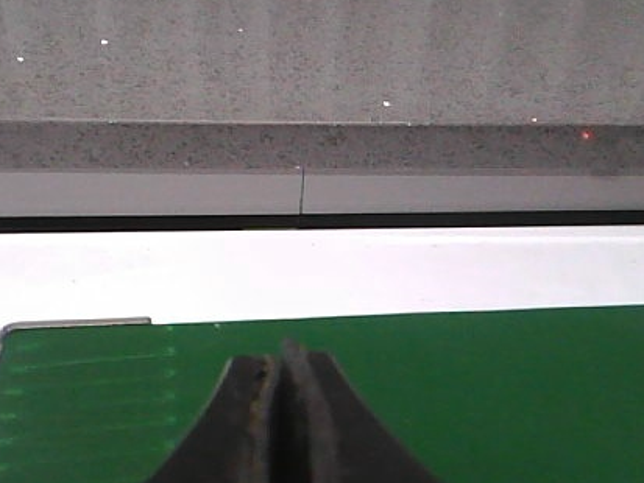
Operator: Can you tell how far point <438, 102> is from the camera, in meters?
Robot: 0.602
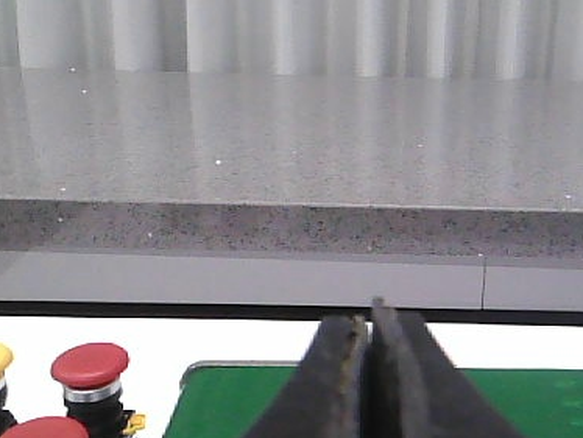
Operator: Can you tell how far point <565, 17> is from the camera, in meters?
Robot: 1.028
